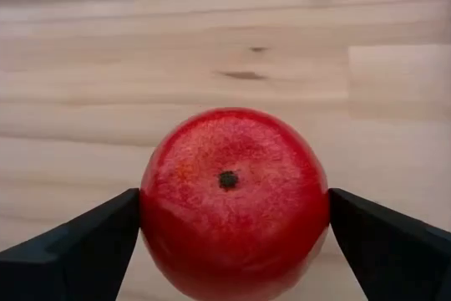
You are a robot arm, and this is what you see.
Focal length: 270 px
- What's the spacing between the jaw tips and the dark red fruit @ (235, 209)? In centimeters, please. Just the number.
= 2.7
